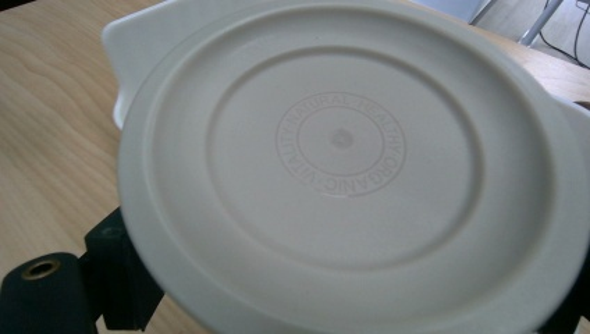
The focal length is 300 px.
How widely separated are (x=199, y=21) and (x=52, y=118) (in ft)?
0.493

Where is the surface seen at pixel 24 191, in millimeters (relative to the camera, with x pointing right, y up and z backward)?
(-183, -17, -203)

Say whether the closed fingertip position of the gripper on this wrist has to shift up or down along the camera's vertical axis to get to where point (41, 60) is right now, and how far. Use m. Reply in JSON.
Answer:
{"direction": "up", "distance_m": 0.108}

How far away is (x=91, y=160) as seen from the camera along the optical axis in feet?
0.724

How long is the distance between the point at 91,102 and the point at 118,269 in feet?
0.817

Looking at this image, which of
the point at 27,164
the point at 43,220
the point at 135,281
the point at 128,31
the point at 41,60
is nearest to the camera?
the point at 135,281

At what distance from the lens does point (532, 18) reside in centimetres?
162.3

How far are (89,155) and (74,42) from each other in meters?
0.162

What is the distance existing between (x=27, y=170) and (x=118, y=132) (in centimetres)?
6.4

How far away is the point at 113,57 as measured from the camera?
0.551ft

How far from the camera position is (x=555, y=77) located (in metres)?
0.315

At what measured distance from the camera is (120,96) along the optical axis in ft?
0.593

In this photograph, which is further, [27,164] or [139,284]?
[27,164]

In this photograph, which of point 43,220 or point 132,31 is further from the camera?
point 43,220

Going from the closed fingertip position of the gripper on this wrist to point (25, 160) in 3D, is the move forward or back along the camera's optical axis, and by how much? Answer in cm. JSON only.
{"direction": "forward", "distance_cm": 10.6}

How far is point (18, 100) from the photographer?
25.4 centimetres

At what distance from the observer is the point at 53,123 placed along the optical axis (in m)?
0.241

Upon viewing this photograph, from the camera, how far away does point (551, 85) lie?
30.5 cm

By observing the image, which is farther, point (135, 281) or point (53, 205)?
point (53, 205)

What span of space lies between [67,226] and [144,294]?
16.4 cm

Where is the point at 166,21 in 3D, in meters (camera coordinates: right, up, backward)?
(-0.079, 0.089, -0.184)

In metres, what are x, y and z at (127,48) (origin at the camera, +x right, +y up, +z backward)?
(-0.096, 0.068, -0.173)

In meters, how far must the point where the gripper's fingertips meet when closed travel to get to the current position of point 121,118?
0.132

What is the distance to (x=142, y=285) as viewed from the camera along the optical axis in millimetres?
68

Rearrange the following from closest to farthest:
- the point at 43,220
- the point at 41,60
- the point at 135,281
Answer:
the point at 135,281 < the point at 43,220 < the point at 41,60

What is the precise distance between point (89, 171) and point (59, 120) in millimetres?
66

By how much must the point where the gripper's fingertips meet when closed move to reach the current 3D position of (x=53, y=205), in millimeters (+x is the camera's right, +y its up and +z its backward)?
(-168, -19, -86)
